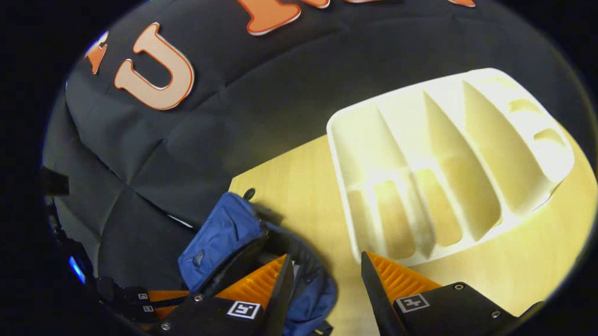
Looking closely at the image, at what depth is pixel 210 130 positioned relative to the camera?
524 millimetres

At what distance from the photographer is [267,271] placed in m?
0.11

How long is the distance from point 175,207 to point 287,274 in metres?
0.69

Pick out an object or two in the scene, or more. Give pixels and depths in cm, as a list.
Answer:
- schoolbag (222,238): 33.0 cm
- bookshelf (439,171): 28.5 cm

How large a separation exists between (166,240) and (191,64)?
81.1 cm

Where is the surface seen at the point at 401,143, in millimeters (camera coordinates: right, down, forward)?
(179, -51, 295)

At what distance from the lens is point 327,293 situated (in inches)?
9.11

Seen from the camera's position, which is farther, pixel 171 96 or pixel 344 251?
pixel 171 96

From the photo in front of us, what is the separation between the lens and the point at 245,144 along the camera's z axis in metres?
0.59

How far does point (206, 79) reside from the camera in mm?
392

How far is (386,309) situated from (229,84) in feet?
1.71

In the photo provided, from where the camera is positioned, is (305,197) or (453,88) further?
(305,197)

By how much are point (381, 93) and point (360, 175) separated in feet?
0.91

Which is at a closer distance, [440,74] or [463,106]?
[463,106]

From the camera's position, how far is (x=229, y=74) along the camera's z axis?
0.39 meters

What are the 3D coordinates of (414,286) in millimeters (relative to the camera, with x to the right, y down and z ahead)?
(62, 74, 70)

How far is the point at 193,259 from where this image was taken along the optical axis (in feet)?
1.11

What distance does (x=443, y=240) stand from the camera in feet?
0.71
